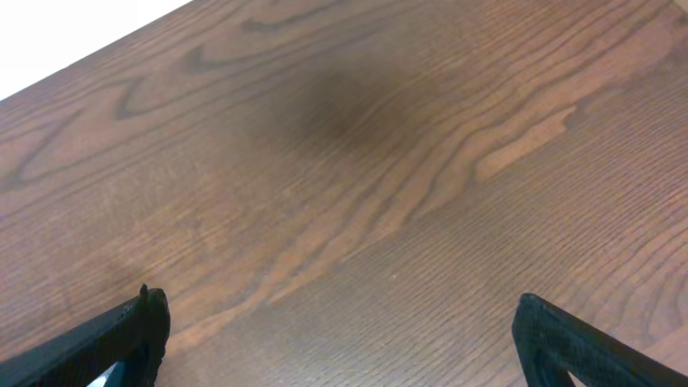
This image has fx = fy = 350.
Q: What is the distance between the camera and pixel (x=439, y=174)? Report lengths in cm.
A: Close to 32.7 centimetres.
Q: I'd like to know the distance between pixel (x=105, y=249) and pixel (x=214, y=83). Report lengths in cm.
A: The distance is about 20.1 centimetres.
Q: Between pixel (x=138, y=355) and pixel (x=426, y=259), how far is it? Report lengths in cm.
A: About 25.9 centimetres apart.
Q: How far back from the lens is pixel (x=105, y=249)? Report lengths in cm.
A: Depth: 33.8 centimetres.
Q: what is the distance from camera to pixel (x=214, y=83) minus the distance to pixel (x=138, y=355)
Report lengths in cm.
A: Roughly 29.3 centimetres farther from the camera.
